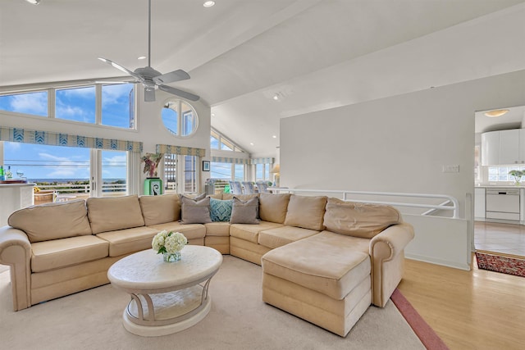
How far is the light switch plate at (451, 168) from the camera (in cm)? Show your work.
Edge pixels: (442, 169), (459, 168)
Actual size ≈ 27.5 cm
Size in pixels = √((459 - 442)² + (169 - 168)²) = 17 px
Focal length ≈ 240 px
Depth = focal length · actual size / size in pixels = 240 · 27.5 / 17 = 388.2 cm
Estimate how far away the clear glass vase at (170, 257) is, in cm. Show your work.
Edge pixels: (162, 258), (181, 256)
Actual size ≈ 16.0 cm
Size in pixels = √((181 - 162)² + (258 - 256)²) = 19 px
Depth = focal length · actual size / size in pixels = 240 · 16.0 / 19 = 202.1 cm
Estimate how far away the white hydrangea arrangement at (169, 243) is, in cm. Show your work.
Edge pixels: (151, 242), (187, 242)
Actual size ≈ 31.1 cm
Size in pixels = 187 - 151 = 36 px
Depth = focal length · actual size / size in pixels = 240 · 31.1 / 36 = 207.3 cm
